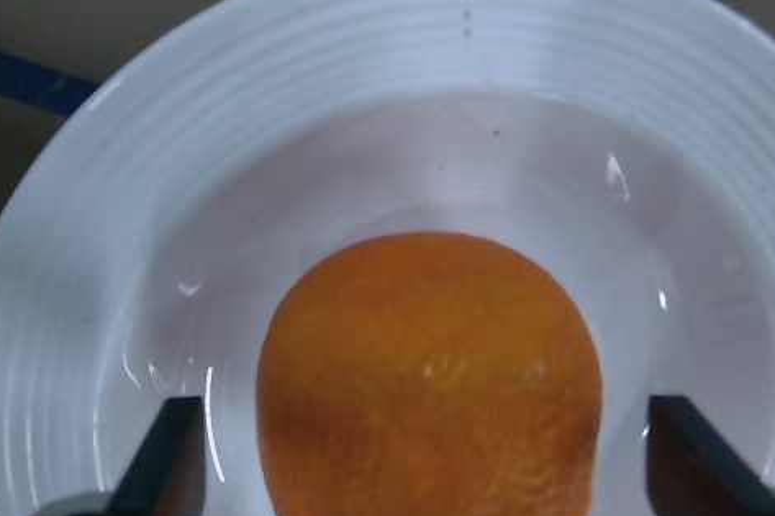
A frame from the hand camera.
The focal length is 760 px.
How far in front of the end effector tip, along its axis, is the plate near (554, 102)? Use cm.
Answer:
1.4 centimeters.
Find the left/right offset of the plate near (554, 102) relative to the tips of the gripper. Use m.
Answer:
Right: 0.030 meters.
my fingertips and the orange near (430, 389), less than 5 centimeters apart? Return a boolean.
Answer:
True
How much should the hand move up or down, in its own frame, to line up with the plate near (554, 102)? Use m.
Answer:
Up: 0.066 meters.
